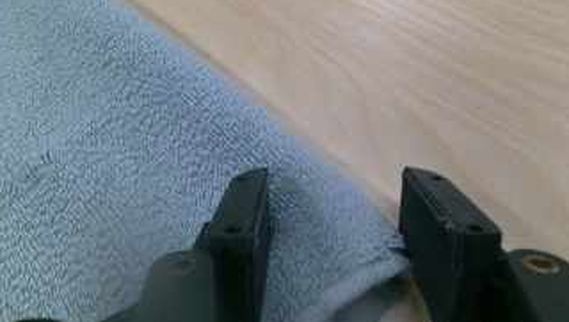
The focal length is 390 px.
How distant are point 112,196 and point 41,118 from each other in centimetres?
6.2

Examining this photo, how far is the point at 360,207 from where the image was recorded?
9.8 centimetres

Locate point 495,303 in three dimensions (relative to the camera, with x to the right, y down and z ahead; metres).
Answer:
(0.037, 0.025, 0.065)

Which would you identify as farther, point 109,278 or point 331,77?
point 331,77

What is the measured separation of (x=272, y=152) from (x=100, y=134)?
0.223ft

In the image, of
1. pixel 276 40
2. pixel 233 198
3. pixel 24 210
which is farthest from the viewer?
pixel 276 40

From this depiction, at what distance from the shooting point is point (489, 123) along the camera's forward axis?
13.0 centimetres

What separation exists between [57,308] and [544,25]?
0.186m

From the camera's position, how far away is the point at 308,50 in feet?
0.532

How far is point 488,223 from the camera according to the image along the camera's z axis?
6.8 cm

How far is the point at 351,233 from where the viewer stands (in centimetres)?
9.4

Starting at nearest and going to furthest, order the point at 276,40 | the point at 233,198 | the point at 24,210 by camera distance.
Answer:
1. the point at 233,198
2. the point at 24,210
3. the point at 276,40

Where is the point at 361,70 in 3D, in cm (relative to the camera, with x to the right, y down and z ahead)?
(3.1, -3.6, 15.2)

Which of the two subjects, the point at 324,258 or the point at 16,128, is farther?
the point at 16,128

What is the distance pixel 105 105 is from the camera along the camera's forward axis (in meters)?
0.149

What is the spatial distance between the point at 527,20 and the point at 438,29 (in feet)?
0.107

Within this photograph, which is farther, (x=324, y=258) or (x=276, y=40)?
(x=276, y=40)

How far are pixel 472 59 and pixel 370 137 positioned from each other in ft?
0.167

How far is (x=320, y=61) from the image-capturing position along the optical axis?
6.23 inches

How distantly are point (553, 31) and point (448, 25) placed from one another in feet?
0.123

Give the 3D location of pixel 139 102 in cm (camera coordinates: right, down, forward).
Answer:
(-5.2, -2.1, 14.3)

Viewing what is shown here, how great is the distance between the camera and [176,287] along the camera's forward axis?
0.197 ft

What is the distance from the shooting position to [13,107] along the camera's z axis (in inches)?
6.39
